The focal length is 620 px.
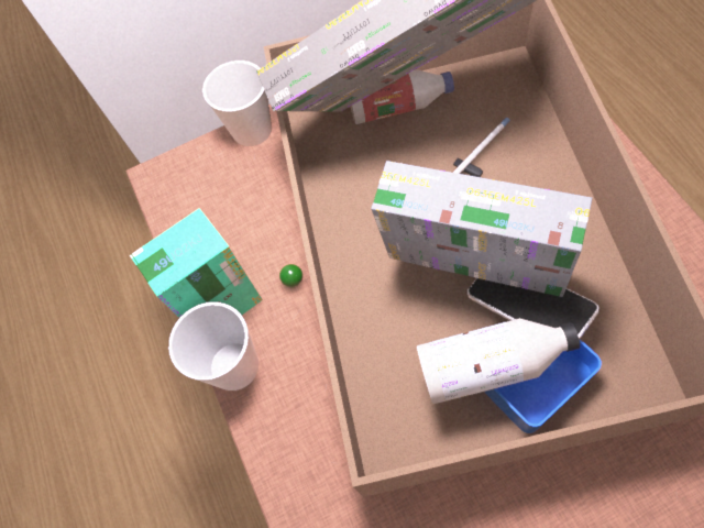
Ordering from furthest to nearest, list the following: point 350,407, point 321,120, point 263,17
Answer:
point 263,17
point 321,120
point 350,407

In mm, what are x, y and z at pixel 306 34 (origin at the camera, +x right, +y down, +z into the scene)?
(-85, -429, 1164)

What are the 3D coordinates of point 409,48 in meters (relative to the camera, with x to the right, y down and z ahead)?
(0.068, -0.254, 0.735)

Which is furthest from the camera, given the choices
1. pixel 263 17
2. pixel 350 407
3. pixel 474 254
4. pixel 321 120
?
pixel 263 17

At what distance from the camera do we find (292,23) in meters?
1.128

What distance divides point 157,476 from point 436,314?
91.1 cm

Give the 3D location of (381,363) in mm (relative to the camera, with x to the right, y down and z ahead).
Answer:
(37, 125, 782)

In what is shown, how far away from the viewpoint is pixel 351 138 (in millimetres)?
935

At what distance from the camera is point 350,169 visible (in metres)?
0.911

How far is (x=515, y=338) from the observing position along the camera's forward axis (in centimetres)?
66.3

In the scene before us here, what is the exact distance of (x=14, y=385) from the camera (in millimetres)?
1534

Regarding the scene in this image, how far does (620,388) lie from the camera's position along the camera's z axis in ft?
2.421

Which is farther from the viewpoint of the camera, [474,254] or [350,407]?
[350,407]

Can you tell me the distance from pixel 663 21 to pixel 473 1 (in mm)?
1442

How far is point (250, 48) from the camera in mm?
1131

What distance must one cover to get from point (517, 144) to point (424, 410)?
40.9 cm

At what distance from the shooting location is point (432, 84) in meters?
0.904

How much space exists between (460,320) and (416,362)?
7.9 centimetres

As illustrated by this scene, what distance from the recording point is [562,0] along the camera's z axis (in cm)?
187.3

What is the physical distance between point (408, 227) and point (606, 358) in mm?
302

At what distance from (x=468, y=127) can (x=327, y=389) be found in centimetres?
43.8
